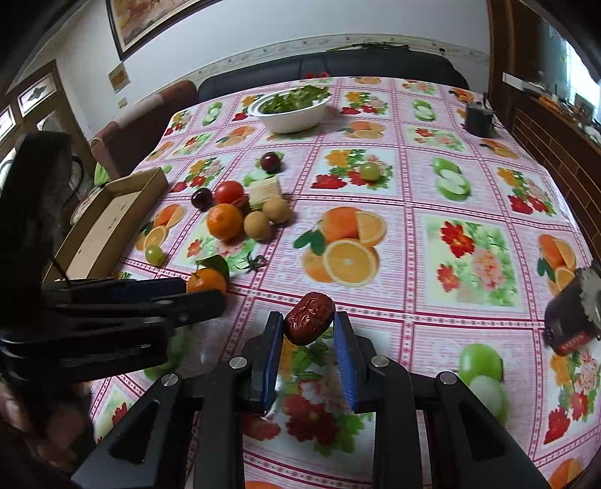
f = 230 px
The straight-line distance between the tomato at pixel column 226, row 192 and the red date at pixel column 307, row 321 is 18.6 cm.
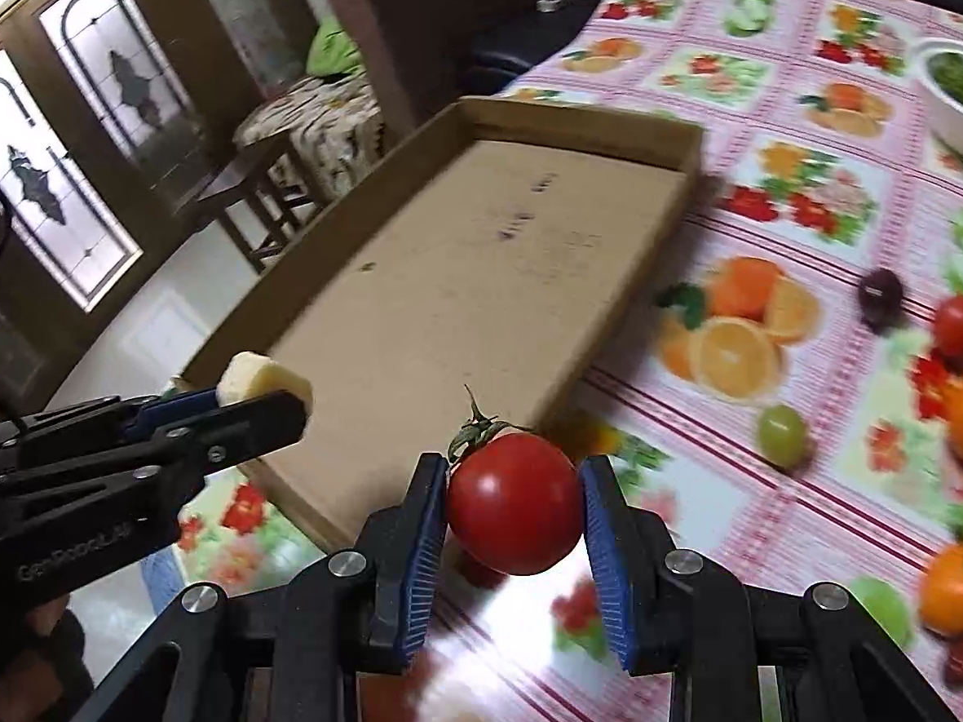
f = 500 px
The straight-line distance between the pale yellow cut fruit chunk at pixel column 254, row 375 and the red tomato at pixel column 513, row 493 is 10.7 cm.
